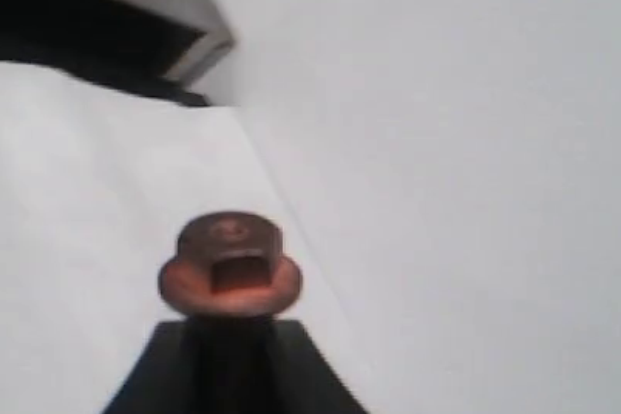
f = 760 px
Q1. Jaw opening for the copper-coloured bolt located at (232, 271)?
A1. about 0.018 metres

Q2. Tell me how far into the scene the white sheet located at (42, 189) sits, measured from the camera.
A2. about 0.524 metres

Q3. What's the camera depth reading for the copper-coloured bolt located at (232, 271)?
A3. about 0.098 metres

Q4. How far would I have to move to get from the white sheet located at (42, 189) to the copper-coloured bolt located at (232, 271) in a straight line?
A4. about 0.443 metres

